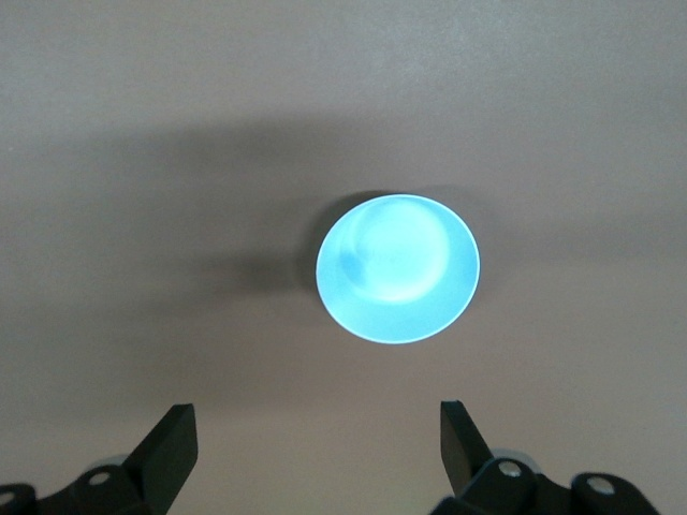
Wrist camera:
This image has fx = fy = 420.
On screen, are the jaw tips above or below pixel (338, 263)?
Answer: below
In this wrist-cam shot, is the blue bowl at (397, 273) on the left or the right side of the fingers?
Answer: right
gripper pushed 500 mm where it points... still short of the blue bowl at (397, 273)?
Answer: no
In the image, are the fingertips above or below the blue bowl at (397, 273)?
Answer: below
